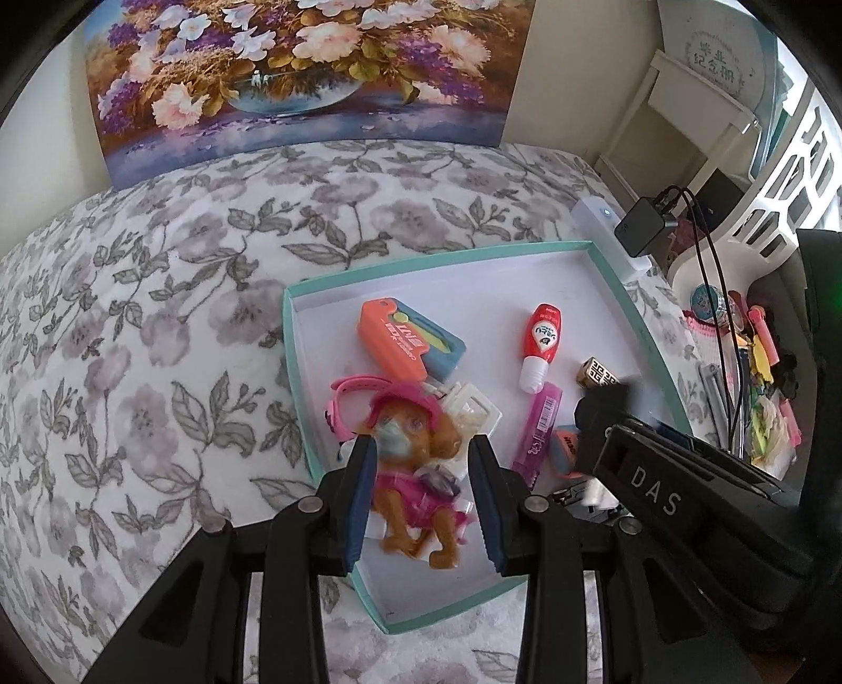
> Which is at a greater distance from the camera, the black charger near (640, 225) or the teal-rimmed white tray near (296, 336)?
The black charger
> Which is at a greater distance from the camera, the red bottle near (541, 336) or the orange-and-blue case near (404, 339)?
The red bottle
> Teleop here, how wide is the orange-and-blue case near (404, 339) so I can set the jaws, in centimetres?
7 cm
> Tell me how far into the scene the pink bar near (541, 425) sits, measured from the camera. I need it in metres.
0.21 m
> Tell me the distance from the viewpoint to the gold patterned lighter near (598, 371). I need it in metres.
0.23 m
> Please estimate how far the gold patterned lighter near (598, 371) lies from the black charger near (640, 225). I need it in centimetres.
18 cm
